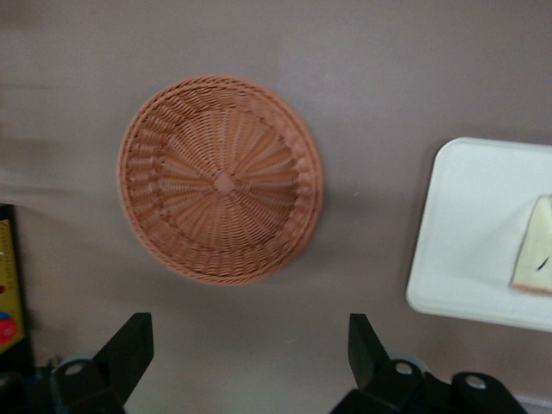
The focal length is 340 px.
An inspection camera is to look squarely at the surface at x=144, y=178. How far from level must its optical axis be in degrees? 33
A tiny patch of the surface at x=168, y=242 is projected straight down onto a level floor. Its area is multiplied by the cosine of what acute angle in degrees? 57
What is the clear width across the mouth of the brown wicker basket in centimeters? 27.3
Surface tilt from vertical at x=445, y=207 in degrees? 90
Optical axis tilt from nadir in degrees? 15
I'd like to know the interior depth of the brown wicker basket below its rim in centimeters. 4.5
